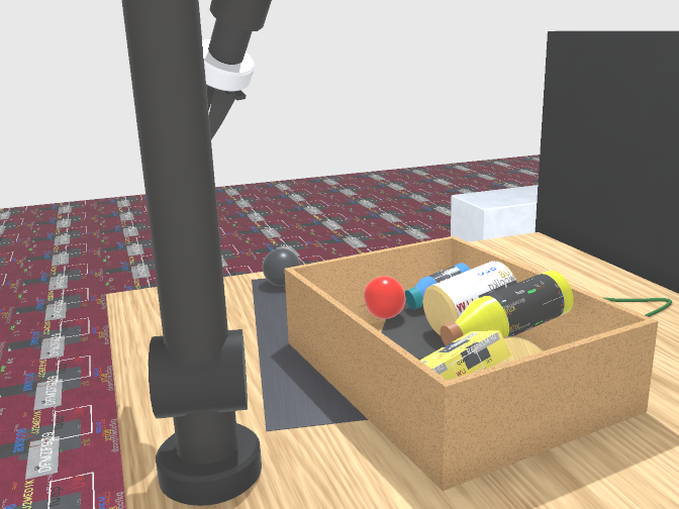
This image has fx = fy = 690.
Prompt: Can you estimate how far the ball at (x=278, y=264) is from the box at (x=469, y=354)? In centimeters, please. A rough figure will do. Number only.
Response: 58

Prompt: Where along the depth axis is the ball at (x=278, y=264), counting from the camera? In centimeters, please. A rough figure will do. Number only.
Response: 123

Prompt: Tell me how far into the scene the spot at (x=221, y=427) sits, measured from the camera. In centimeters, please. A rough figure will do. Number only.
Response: 70

